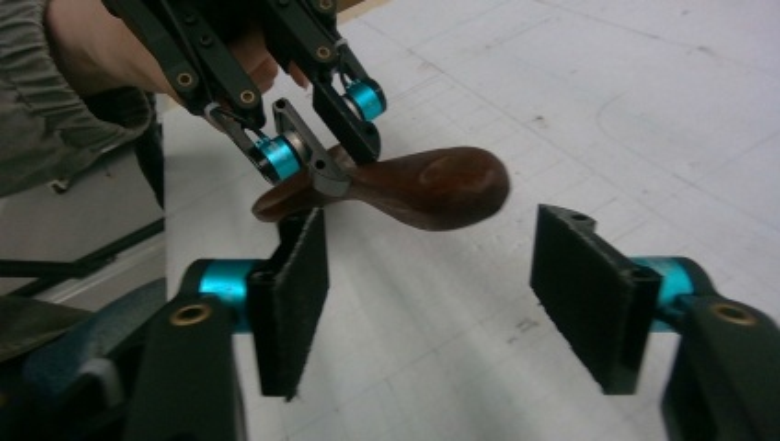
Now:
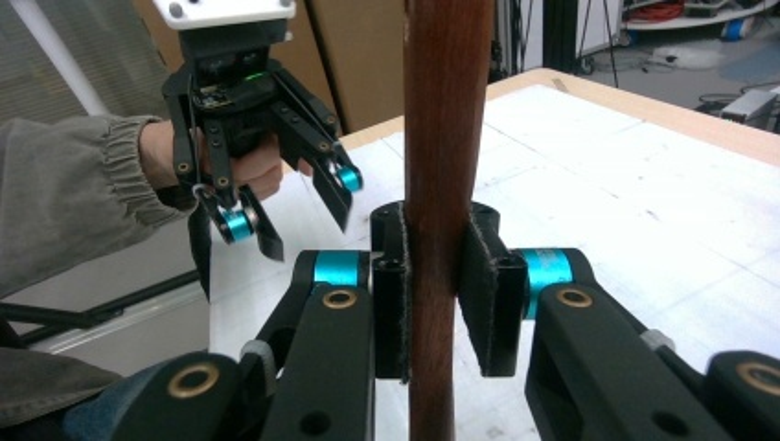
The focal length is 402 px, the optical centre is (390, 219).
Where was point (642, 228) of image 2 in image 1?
[695, 67]
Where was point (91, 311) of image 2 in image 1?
[81, 260]
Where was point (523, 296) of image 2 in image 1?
on the gripper
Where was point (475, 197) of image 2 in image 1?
[475, 63]
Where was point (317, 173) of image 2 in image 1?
moved
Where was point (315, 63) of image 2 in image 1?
out of view
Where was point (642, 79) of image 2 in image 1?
out of view
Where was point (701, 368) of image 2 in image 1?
out of view
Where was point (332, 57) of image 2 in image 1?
out of view
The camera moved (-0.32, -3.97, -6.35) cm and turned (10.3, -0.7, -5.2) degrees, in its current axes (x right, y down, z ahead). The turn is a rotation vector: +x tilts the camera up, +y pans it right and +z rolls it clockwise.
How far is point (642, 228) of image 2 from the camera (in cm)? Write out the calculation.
Same point in image 1: (695, 67)
Lens distortion: small
Corrected for the turn = (695, 67) rotated by (-10.3, 0.7, 5.2) degrees = (698, 171)
Disparity in y = 171 − 228 = -57 px
Pixels from centre = 171 − 219 = -48 px
Depth = (focal length × move down − pixels from centre × move ahead) ÷ disparity = (402 × (-3.97) − (-48) × (-6.35)) ÷ (-57) = (-1595.94 − 304.8) ÷ (-57) = -1900.74 ÷ (-57) = 33.3 cm
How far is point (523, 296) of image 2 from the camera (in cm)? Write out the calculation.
Same point in image 1: it moves with the camera, so can't triangulate
Depth by eye ≈ 7.8 cm
